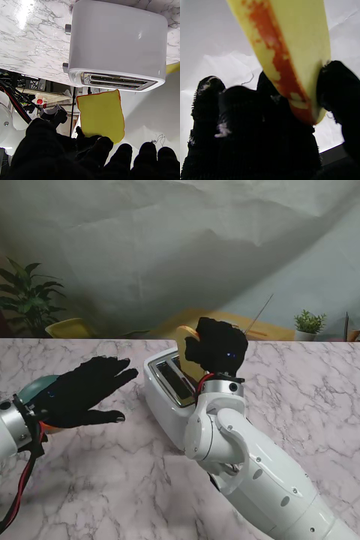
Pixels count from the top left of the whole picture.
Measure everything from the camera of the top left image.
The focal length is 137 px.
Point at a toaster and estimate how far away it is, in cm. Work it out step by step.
Position in the image: (117, 47)
Opposite edges: (70, 41), (166, 51)
Span in the image = sqrt((166 - 70)^2 + (51 - 41)^2) = 97 px
Physical span ≈ 20.9 cm
Distance = focal length * physical span / span in the image = 137 * 20.9 / 97 = 29.5 cm
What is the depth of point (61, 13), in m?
0.34
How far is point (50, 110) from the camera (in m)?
0.28
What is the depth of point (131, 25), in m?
0.29
